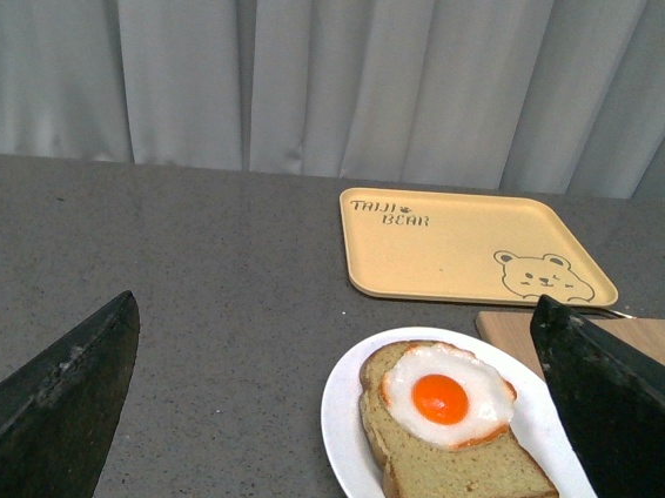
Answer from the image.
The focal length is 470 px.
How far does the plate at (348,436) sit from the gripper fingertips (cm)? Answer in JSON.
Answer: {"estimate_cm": 28.5}
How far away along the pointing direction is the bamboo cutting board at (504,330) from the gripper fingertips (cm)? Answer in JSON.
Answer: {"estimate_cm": 27.2}
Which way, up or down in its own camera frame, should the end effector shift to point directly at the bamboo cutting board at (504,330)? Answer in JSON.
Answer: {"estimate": "down"}
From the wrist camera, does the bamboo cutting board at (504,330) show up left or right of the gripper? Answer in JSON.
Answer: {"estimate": "right"}
